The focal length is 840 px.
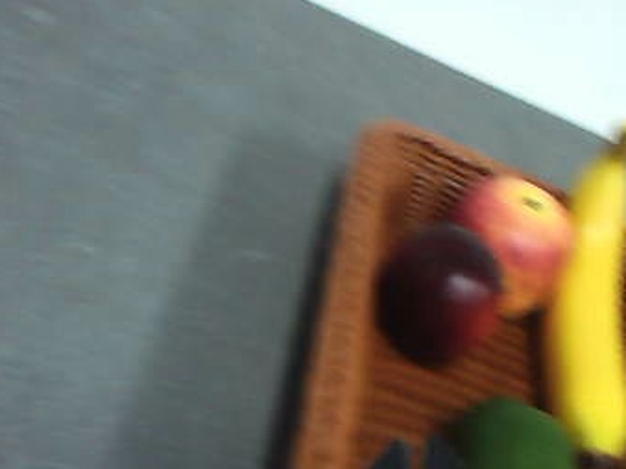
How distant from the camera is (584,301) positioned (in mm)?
431

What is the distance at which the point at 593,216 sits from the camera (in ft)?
1.466

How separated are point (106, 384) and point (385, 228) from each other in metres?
0.185

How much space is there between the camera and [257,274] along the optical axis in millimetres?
435

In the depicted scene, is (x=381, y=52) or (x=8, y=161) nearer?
(x=8, y=161)

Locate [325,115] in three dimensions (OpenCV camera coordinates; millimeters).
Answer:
(9, -84, 596)

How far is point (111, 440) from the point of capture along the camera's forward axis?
0.331m

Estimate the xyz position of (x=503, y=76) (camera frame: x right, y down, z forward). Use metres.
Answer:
(0.172, -0.144, 0.752)

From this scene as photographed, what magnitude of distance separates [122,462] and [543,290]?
0.231 metres

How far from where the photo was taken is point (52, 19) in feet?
1.824

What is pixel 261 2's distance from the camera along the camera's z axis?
2.305ft

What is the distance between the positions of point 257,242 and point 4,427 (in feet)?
0.562

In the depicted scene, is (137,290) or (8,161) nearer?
(137,290)

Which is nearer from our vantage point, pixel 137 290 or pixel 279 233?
pixel 137 290

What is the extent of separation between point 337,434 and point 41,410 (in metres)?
0.116

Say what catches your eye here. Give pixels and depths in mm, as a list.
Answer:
- dark red-purple fruit [436, 292]: 380 mm
- banana [593, 303]: 431 mm

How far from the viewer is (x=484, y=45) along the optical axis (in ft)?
2.416

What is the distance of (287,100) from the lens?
590mm
